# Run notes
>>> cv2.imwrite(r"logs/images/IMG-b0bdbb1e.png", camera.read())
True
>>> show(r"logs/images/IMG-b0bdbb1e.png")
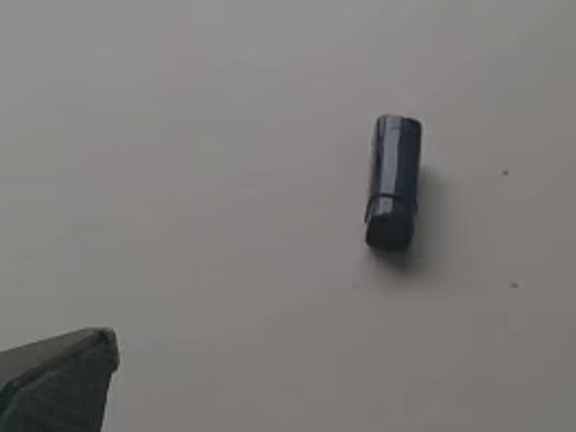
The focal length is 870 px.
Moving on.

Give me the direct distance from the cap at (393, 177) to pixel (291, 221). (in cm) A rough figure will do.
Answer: 2 centimetres
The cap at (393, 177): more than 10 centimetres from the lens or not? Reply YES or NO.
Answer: YES
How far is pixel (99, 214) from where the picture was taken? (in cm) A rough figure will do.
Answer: 17 centimetres
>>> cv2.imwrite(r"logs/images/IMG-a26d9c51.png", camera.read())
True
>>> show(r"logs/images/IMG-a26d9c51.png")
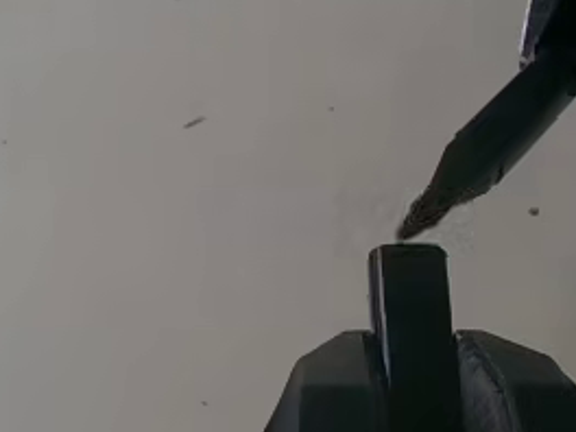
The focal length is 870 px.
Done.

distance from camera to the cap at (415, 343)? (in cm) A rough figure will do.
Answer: 9 centimetres
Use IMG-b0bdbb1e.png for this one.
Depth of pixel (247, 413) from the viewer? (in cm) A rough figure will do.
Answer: 14 centimetres
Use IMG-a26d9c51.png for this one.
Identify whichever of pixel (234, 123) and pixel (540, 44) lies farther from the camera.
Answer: Pixel (234, 123)
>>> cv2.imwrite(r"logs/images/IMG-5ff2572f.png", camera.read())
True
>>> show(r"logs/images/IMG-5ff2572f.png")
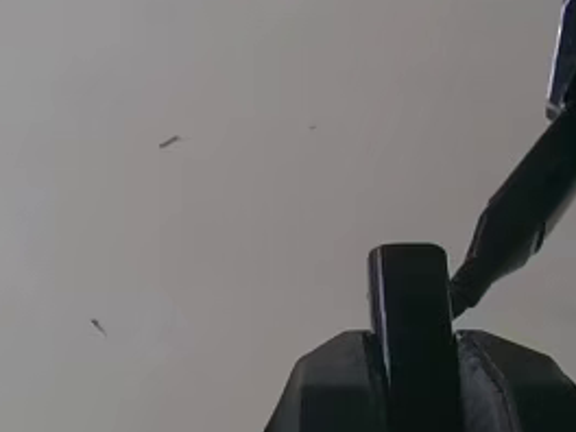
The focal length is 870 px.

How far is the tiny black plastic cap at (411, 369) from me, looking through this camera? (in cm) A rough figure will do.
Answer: 9 centimetres
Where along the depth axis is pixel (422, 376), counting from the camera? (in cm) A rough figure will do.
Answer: 9 centimetres
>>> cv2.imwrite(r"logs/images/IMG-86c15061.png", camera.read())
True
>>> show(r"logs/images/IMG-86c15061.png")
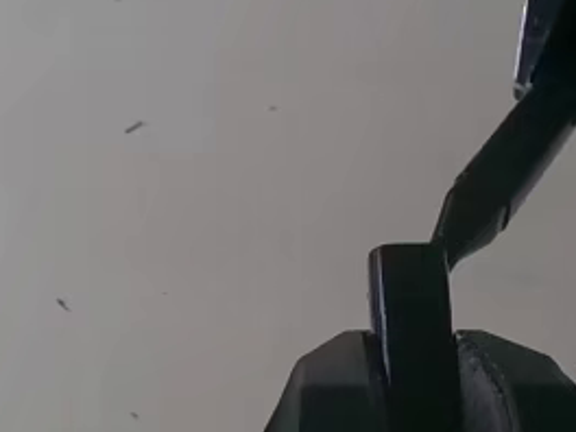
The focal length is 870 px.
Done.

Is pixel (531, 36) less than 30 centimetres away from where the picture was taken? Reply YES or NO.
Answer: YES
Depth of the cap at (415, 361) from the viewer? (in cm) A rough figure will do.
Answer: 9 centimetres
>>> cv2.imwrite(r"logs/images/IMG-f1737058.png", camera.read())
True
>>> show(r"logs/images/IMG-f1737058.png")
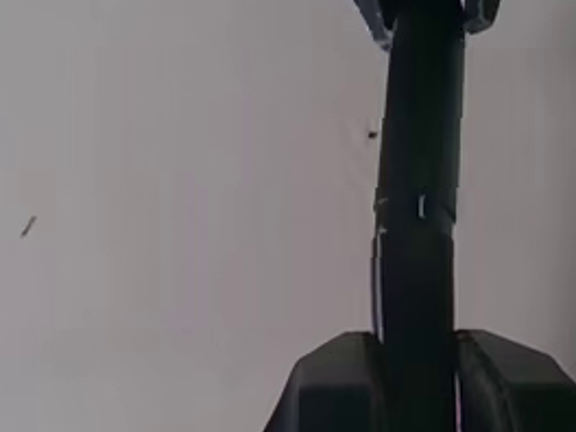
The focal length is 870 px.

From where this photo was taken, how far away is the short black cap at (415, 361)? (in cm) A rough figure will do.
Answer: 10 centimetres
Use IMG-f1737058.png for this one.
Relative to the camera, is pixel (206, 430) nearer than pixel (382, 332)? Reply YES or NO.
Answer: NO
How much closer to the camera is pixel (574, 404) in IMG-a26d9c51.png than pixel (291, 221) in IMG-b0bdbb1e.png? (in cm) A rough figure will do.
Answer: 10 centimetres
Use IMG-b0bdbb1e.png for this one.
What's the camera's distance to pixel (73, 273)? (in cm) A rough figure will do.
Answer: 15 centimetres
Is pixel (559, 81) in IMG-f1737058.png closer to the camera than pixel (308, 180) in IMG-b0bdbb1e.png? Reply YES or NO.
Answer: YES
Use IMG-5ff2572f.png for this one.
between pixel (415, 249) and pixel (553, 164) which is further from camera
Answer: Pixel (553, 164)
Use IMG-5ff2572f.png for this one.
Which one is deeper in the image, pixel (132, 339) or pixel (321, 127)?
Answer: Pixel (321, 127)
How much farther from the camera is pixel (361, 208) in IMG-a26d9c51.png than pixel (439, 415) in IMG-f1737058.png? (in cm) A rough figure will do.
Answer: 8 centimetres
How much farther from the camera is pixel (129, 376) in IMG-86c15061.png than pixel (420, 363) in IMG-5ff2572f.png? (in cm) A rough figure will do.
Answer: 6 centimetres
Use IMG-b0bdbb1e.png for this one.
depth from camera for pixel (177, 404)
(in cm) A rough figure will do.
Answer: 14 centimetres
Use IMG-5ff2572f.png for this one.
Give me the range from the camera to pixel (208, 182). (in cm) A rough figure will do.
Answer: 19 centimetres
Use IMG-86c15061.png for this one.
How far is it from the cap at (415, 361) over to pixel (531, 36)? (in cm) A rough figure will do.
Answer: 7 centimetres
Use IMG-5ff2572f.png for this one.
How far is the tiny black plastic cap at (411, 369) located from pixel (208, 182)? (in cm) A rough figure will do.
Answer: 11 centimetres
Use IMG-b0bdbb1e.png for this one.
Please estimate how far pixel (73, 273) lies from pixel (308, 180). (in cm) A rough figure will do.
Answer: 5 centimetres
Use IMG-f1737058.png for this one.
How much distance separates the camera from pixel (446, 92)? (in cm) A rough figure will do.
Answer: 12 centimetres
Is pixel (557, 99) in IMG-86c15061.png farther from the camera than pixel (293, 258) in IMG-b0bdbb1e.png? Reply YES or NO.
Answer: NO
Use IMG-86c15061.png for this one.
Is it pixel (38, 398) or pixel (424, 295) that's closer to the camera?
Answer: Pixel (424, 295)
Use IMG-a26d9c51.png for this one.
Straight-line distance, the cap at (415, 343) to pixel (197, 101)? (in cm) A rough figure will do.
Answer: 14 centimetres
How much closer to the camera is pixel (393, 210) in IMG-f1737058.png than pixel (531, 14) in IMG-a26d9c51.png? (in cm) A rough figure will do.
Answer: 5 centimetres
